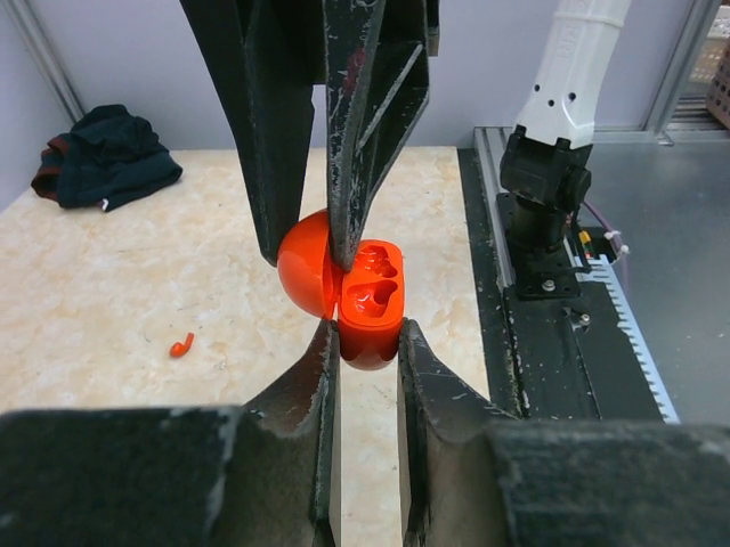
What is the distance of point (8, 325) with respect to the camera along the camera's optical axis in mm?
507

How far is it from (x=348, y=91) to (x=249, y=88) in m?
0.029

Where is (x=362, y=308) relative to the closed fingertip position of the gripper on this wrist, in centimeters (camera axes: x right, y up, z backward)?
(-0.4, 0.9, 1.5)

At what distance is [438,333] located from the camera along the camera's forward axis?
46.8 centimetres

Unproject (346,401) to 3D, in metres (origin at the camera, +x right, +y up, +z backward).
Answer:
(-0.023, -0.119, -0.415)

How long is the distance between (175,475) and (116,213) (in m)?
0.729

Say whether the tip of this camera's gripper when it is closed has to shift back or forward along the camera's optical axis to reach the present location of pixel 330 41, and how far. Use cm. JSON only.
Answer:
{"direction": "back", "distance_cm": 3.6}

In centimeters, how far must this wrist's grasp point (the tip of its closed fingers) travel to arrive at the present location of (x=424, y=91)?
9.0

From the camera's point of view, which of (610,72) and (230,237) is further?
(610,72)

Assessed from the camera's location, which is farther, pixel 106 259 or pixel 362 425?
pixel 106 259

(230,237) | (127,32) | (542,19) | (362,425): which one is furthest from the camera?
(127,32)

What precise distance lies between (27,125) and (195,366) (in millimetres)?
580

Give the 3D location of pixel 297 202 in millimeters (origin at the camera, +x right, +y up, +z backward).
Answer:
(-27, 26, -161)

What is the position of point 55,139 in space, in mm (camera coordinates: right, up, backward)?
(-505, 216, -706)

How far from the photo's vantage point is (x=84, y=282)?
55.4 centimetres

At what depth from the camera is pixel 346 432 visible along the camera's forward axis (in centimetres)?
39.4

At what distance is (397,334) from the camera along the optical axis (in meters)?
0.130

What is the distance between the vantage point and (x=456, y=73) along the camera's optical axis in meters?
0.722

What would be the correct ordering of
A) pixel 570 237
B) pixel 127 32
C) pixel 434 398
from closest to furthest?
1. pixel 434 398
2. pixel 570 237
3. pixel 127 32

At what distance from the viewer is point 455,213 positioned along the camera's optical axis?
61.7cm

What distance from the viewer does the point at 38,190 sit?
2.301 ft

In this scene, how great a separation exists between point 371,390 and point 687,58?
0.697 metres

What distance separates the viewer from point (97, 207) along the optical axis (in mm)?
674

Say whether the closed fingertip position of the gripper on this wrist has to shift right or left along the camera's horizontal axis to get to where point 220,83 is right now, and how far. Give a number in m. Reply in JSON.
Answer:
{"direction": "left", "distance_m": 0.043}

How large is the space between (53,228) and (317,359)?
699 millimetres

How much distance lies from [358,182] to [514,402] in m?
0.347

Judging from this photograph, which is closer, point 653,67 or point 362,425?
point 362,425
